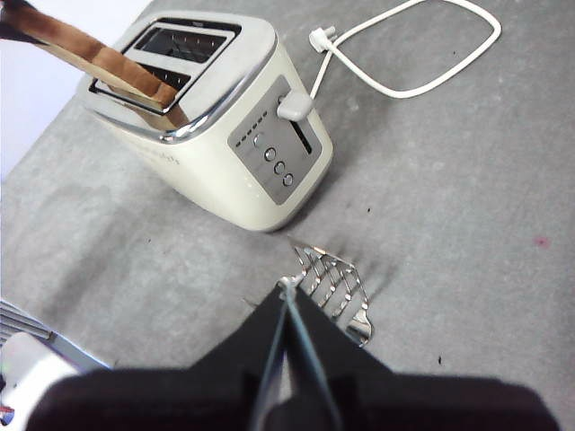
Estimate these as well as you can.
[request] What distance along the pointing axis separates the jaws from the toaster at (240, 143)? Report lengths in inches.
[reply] 9.4 inches
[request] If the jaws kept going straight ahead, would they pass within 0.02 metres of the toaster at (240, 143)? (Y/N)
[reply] N
